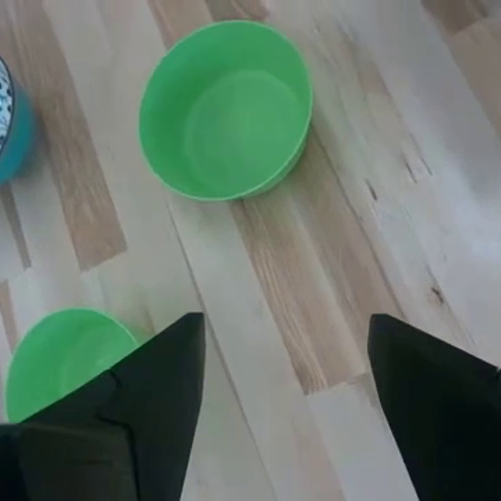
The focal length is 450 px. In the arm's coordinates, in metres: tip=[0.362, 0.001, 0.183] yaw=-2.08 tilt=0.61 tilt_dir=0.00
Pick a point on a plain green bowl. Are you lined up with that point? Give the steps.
Plain green bowl: at (228, 96)
Going straight down, the gripper lands at: (358, 331)
Offset right in the image ≈ -0.086 m
Offset up in the image ≈ 0.171 m
Image right, in the arm's axes = (cos(yaw), sin(yaw)) = (cos(-2.08), sin(-2.08)) = (-0.487, -0.873)
Image up, in the arm's axes = (-sin(yaw), cos(yaw)) = (0.873, -0.487)
Move = offset right × image right + offset up × image up = -0.086 × (-0.487, -0.873) + 0.171 × (0.873, -0.487) = (0.191, -0.008) m
New position = tip + move = (0.362, 0.001) + (0.191, -0.008) = (0.553, -0.007) m
Distance to move = √(0.191² + (-0.008)²) = 0.191 m
Lined up (within 0.02 m)? 0.191 ≥ 0.02, so no
